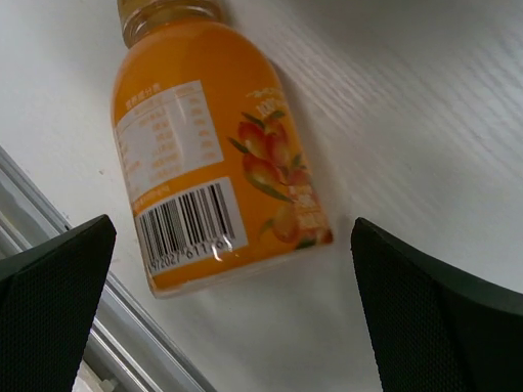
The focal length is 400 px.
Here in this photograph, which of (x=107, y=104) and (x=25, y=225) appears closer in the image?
(x=107, y=104)

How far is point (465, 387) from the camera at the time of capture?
0.08m

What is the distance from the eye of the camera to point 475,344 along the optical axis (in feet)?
0.24

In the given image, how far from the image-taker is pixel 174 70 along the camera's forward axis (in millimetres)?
124

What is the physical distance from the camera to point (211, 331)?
0.20m

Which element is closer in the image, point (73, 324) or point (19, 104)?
point (73, 324)

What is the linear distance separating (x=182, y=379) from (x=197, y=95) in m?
0.15

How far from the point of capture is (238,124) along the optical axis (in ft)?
0.40

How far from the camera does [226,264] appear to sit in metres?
0.11

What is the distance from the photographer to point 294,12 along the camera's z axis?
0.16m

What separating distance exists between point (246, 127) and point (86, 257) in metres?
0.07

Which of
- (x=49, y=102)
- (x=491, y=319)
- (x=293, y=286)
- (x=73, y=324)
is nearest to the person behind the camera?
(x=491, y=319)

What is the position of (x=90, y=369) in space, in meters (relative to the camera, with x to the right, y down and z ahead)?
(-0.095, 0.096, 0.220)

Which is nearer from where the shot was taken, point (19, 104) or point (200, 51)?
point (200, 51)

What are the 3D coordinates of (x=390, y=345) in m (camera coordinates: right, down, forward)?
(0.036, 0.042, 0.114)

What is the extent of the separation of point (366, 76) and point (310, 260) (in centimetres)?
8.0

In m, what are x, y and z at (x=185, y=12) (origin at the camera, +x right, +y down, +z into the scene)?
(-0.027, -0.065, 0.139)

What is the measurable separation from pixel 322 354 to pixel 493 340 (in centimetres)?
12.3

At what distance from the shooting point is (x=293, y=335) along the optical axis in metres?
0.18

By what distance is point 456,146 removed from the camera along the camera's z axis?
0.504 feet

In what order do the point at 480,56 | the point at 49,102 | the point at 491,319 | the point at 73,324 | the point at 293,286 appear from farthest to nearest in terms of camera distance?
the point at 49,102, the point at 293,286, the point at 480,56, the point at 73,324, the point at 491,319

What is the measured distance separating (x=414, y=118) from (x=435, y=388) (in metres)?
0.10

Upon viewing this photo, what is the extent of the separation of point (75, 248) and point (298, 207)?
2.72 inches
